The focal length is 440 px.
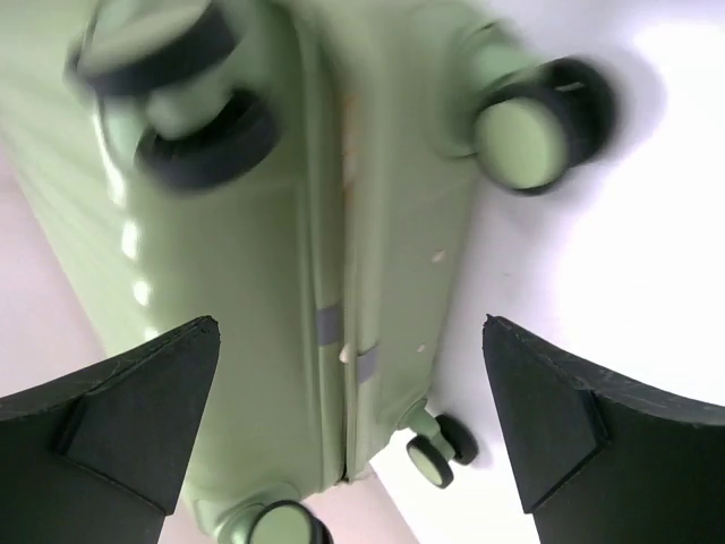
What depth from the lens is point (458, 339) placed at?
0.39 metres

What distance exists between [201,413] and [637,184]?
22.3 cm

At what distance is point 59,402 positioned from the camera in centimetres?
7.9

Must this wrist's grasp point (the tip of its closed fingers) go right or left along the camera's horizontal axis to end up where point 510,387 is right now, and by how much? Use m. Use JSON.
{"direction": "right", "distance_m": 0.046}

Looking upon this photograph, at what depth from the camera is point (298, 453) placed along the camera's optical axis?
348mm

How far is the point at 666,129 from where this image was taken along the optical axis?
200 millimetres

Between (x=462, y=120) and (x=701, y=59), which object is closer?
(x=701, y=59)

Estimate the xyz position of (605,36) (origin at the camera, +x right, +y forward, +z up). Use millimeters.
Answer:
(111, 204, 112)

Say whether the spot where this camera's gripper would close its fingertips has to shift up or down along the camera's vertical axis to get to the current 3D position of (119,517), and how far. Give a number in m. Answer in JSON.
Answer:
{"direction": "down", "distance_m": 0.034}

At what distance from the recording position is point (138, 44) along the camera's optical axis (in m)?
0.15

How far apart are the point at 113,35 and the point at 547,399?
182mm

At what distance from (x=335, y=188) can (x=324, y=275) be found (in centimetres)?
5.8

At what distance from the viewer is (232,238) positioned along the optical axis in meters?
0.23

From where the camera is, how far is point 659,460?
0.198 ft

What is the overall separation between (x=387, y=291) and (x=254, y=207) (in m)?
0.10

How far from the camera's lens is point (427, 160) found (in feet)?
0.78

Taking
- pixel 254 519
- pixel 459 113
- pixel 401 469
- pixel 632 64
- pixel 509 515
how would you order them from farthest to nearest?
pixel 401 469 > pixel 509 515 > pixel 254 519 > pixel 459 113 > pixel 632 64

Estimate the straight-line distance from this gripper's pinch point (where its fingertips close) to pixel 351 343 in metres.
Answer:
0.15

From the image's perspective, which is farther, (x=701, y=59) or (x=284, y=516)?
(x=284, y=516)

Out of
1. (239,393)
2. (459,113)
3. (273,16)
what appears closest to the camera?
(273,16)

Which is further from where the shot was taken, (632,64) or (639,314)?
(639,314)

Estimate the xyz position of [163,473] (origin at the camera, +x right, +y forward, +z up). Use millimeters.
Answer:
(-51, 112, -50)

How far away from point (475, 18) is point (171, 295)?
0.709ft

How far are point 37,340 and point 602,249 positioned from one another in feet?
2.65

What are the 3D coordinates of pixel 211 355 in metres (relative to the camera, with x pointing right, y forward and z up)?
(-0.051, 0.146, -0.025)

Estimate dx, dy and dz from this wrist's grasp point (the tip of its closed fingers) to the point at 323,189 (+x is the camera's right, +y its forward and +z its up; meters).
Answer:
(-0.016, 0.079, 0.062)

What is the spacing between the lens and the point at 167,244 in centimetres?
22.2
